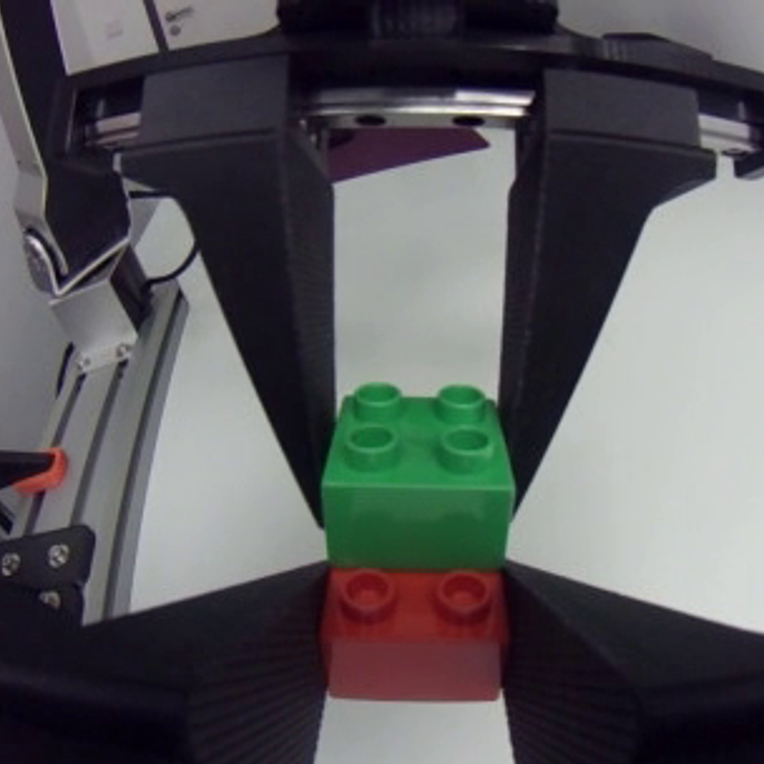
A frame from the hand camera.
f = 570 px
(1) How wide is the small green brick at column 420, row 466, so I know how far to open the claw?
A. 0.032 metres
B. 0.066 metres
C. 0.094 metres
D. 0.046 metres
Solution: A.
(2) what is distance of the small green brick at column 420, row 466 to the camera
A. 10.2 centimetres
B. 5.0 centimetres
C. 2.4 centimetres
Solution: A.
